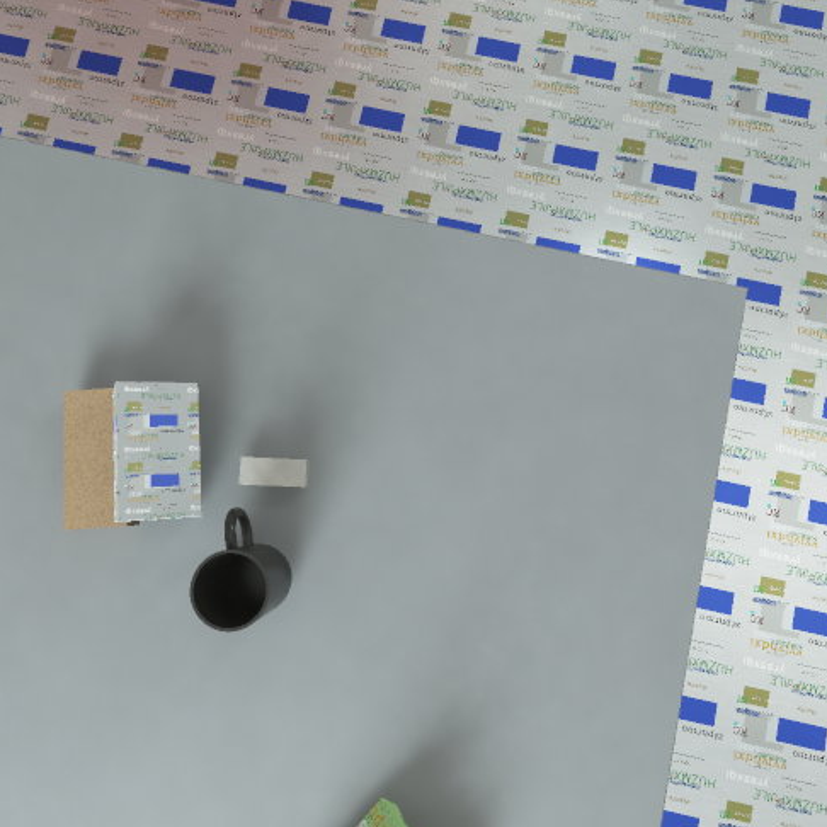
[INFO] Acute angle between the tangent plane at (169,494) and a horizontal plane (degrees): 28
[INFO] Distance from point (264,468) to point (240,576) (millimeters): 108
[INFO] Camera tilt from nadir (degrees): 8
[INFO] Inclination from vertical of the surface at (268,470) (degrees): 90
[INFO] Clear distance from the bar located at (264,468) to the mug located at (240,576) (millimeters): 31
